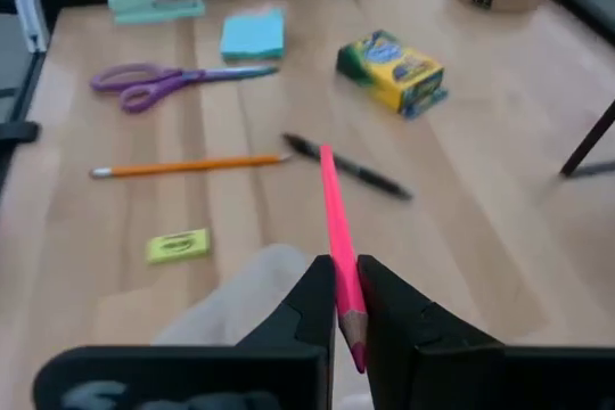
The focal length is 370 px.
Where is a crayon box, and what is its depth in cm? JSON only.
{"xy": [390, 68], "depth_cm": 39.8}
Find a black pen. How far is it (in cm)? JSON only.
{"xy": [306, 148], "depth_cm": 36.0}
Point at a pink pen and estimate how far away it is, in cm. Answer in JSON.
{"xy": [349, 295], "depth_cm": 9.0}
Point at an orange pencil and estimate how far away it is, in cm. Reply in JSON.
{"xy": [263, 160], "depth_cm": 35.1}
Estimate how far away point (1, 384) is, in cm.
23.7
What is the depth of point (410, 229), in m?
0.313
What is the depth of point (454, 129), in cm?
38.6
